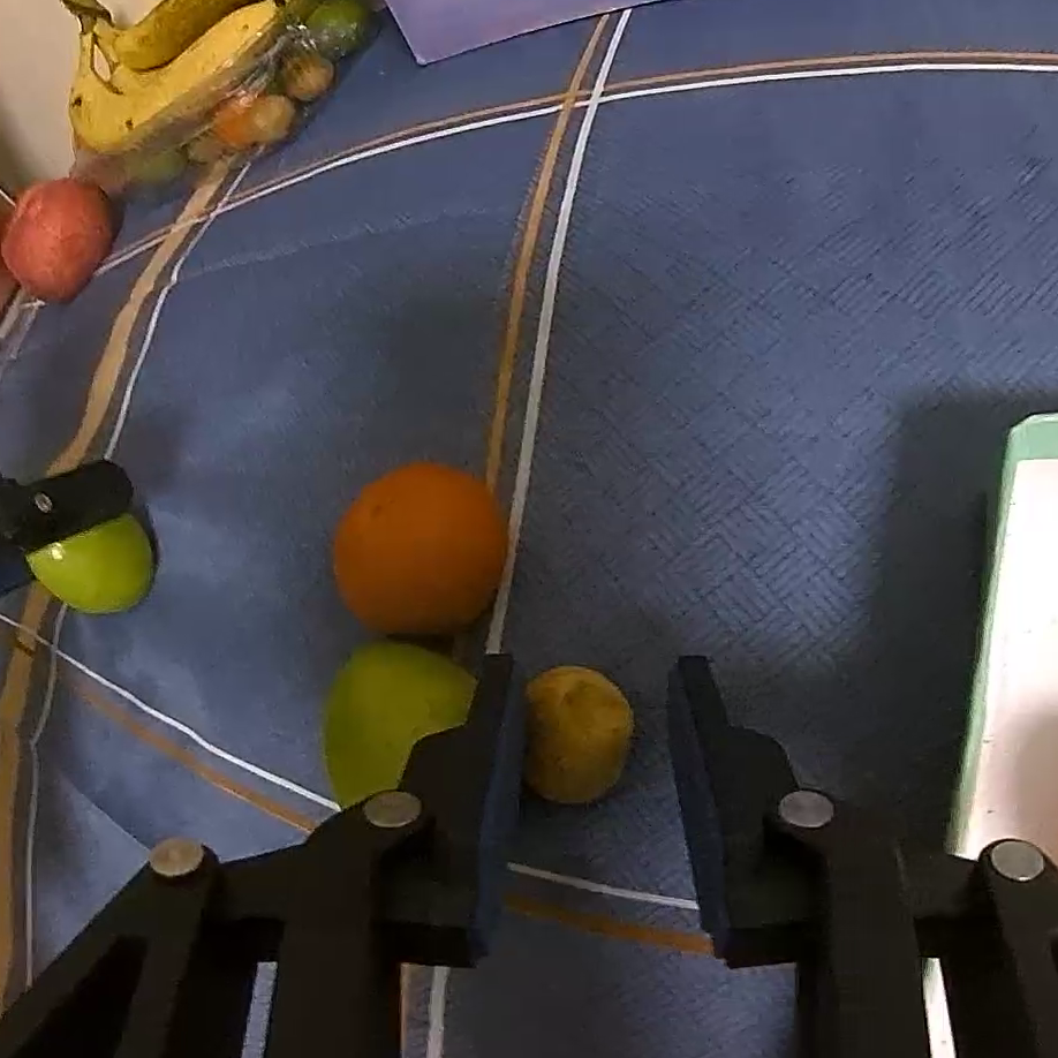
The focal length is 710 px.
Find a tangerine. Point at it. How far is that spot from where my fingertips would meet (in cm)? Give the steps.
Where the fingertips would meet: pixel (593, 689), depth ≈ 12.9 cm
Tangerine: pixel (421, 543), depth ≈ 13.9 cm
Ahead = object depth - fingertip depth = 13.9 - 12.9 = 1.0 cm
Right of the fingertips ≈ -3.4 cm
Down from the fingertips ≈ -2.7 cm
Distance = sqrt(ahead^2 + right^2 + down^2) = sqrt(1.0^2 + (-3.4)^2 + (-2.7)^2) = 4.5 cm
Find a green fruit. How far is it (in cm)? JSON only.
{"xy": [395, 694], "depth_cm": 12.5}
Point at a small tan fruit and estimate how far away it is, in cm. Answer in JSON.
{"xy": [581, 725], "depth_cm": 12.3}
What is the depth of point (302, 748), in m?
0.16
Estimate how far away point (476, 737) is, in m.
0.09
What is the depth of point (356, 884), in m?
0.06
